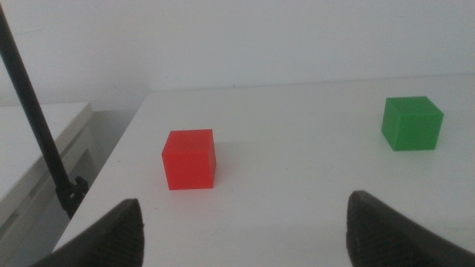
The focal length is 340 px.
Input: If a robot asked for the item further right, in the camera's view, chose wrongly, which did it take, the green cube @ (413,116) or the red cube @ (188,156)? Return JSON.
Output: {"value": "the red cube"}
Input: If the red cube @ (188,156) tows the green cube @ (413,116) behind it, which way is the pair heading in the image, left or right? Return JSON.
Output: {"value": "left"}
